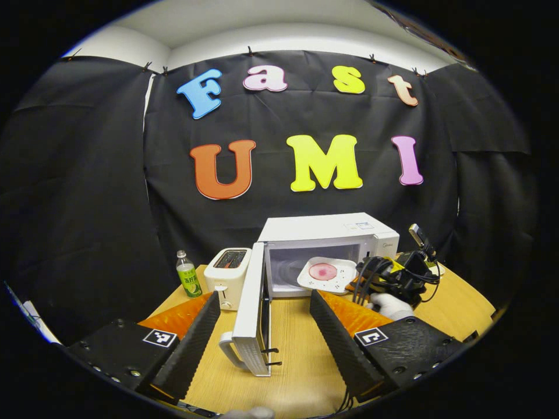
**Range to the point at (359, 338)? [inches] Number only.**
2.5

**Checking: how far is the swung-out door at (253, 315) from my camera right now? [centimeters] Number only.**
20.0

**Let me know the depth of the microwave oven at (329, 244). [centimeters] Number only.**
45.9

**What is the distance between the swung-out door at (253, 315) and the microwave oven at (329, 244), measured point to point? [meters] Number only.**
0.309

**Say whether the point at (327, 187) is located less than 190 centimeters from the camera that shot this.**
Yes

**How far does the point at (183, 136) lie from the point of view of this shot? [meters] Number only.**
0.720

